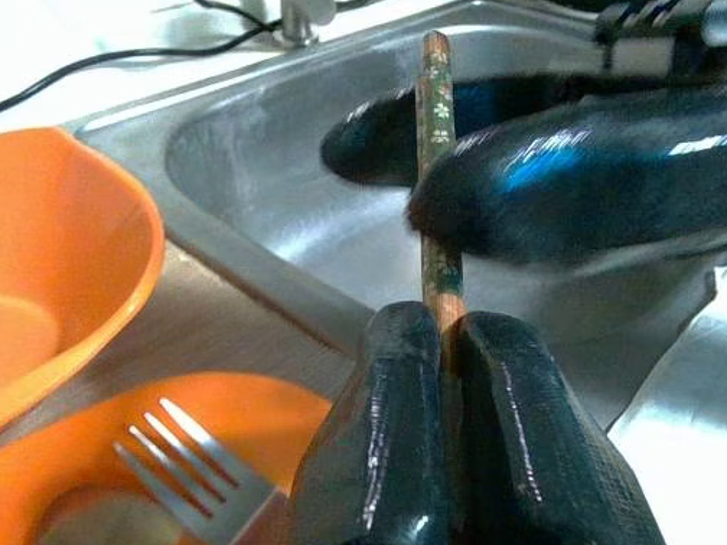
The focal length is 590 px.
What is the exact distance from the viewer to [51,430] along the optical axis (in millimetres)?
196

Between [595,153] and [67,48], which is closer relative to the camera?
[595,153]

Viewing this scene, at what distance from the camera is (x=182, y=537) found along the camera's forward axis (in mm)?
172

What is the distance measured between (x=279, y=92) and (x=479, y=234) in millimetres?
433

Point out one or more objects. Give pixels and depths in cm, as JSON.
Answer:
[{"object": "green-patterned wooden chopsticks", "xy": [437, 114], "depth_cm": 13.9}]

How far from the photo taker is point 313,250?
575 mm

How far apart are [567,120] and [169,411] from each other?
16.2 cm

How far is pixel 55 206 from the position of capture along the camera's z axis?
0.27 metres

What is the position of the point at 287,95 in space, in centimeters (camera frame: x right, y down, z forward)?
(-6.4, -14.9, 50.2)

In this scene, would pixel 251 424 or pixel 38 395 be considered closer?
pixel 38 395

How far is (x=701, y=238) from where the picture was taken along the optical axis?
0.348 ft

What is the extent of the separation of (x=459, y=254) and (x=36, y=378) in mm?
125

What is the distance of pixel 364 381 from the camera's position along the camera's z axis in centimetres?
7.3

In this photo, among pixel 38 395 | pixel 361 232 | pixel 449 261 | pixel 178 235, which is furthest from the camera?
pixel 361 232

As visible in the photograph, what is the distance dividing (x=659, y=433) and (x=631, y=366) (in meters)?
0.04

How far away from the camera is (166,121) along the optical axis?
0.42 meters

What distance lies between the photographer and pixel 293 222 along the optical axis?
0.56m

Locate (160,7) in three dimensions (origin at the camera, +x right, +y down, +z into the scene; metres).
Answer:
(-0.169, -0.221, 0.500)
